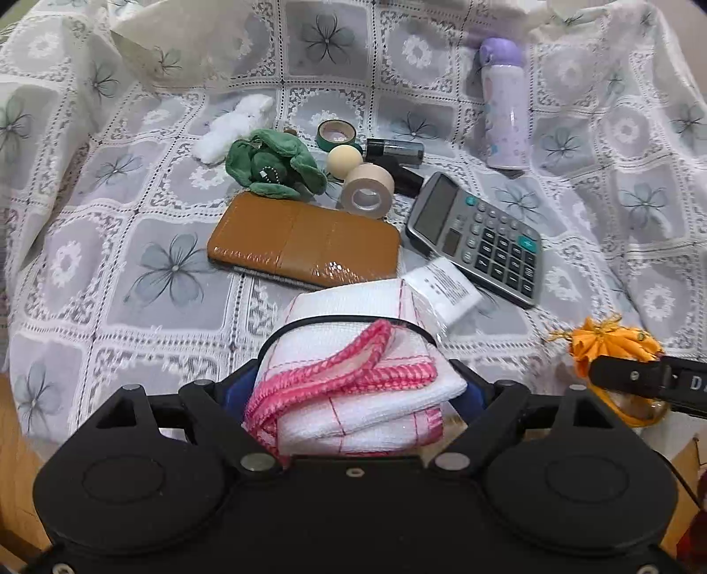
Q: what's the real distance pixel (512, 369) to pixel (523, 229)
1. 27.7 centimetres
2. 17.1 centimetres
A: 2.
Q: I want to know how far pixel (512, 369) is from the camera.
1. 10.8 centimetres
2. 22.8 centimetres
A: 2.
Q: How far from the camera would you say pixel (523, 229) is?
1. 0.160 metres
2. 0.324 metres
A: 2.
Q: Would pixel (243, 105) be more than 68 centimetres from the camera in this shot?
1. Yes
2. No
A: 2.
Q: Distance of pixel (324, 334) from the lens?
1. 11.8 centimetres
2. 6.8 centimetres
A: 1.
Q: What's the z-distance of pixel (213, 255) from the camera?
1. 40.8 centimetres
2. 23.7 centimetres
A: 2.
